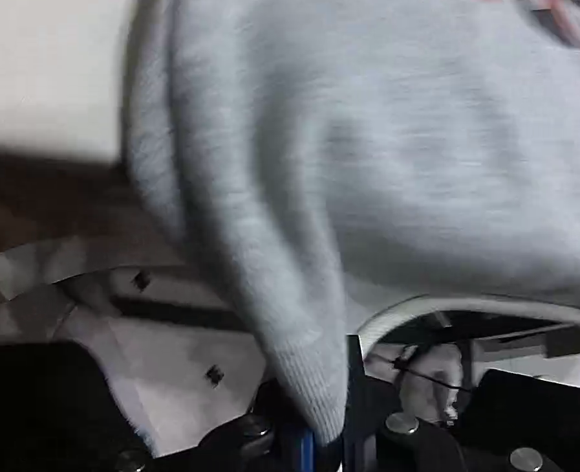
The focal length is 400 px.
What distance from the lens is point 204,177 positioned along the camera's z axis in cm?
8.3

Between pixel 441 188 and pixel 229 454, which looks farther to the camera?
pixel 441 188

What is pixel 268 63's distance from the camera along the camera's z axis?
0.10 metres

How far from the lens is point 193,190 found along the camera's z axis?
0.276ft

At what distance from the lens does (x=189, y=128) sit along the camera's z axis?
8.4cm

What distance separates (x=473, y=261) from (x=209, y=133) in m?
0.08

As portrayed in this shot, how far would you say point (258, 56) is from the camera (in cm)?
9.5

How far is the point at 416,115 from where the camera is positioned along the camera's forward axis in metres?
0.10

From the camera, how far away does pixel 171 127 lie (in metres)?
0.09

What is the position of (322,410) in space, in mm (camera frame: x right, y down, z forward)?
(7, 38, 81)

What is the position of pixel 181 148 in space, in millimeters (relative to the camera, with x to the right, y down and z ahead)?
(-24, -19, 85)

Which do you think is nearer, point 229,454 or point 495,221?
point 229,454

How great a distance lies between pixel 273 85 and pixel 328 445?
3.37 inches

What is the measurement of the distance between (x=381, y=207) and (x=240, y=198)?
3.5 centimetres

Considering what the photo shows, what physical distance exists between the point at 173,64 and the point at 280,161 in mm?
36

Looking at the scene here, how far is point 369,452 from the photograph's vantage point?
7.3 centimetres

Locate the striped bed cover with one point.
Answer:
(3,21)
